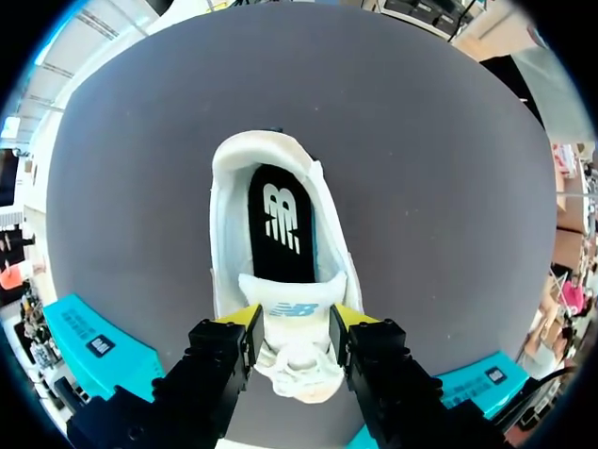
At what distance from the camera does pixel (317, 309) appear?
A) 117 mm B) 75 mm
A
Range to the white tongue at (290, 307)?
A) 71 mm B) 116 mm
B
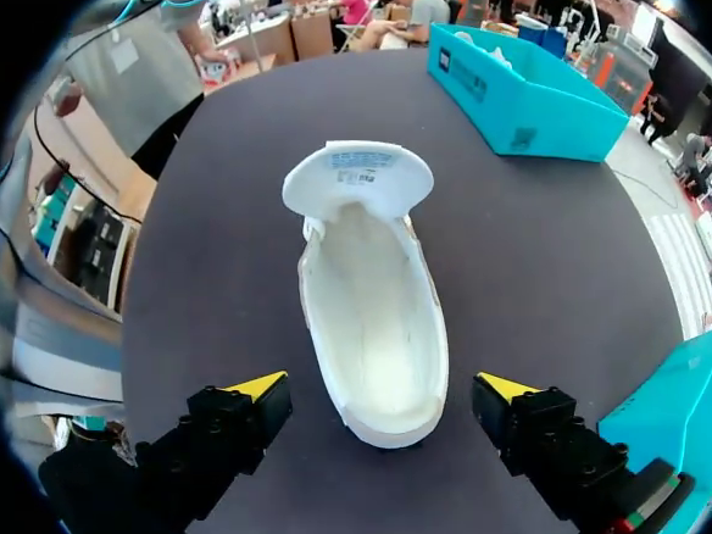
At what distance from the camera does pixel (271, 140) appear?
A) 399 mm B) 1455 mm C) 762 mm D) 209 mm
A
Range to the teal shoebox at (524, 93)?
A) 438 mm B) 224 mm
B
